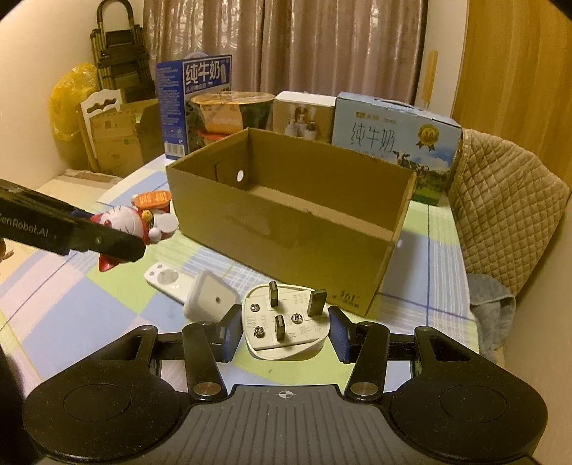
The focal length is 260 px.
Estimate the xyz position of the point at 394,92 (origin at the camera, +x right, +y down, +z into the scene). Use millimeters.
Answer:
(599, -859, 1207)

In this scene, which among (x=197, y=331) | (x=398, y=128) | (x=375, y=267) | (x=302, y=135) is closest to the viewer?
(x=197, y=331)

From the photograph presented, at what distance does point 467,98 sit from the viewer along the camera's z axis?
474 millimetres

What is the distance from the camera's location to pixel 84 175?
1.20m

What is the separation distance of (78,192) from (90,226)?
4.561ft

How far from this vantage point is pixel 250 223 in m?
0.33

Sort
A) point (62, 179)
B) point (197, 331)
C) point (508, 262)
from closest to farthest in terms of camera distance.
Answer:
1. point (197, 331)
2. point (508, 262)
3. point (62, 179)

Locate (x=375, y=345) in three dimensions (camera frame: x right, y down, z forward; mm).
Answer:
(29, 31, 78)

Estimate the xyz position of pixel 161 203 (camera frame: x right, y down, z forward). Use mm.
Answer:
(-95, -34, 189)

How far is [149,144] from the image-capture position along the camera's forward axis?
114.9 cm

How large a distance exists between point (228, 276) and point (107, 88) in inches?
70.02

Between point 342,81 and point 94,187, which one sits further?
point 342,81

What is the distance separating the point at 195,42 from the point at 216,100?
52.55 inches

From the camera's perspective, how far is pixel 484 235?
600mm

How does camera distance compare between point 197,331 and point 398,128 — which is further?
point 398,128

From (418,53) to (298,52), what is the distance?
25.56 inches

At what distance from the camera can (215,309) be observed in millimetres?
288

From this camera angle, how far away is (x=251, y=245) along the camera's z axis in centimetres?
35.7

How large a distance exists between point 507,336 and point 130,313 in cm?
94.8

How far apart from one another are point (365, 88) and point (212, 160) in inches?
45.74

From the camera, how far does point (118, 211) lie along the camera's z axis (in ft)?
0.55

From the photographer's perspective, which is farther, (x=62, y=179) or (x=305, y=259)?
(x=62, y=179)

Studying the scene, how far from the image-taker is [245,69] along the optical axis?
4.426ft
